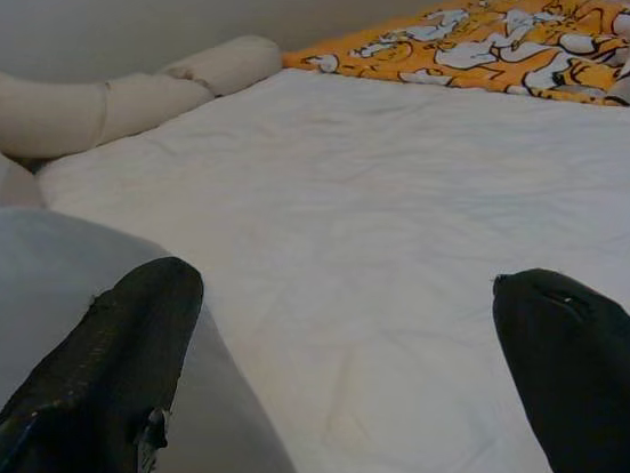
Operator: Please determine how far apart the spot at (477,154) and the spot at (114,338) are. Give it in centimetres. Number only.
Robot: 63.9
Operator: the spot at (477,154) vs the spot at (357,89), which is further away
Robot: spot at (357,89)
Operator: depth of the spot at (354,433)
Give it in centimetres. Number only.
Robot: 32.1
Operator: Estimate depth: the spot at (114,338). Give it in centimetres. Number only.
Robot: 6.8
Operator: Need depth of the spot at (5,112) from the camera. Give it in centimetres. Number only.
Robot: 93.1
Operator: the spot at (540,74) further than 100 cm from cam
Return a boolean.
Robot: False
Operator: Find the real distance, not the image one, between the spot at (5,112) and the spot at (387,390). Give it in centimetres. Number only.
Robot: 96.4
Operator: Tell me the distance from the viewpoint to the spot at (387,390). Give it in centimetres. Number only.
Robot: 34.6
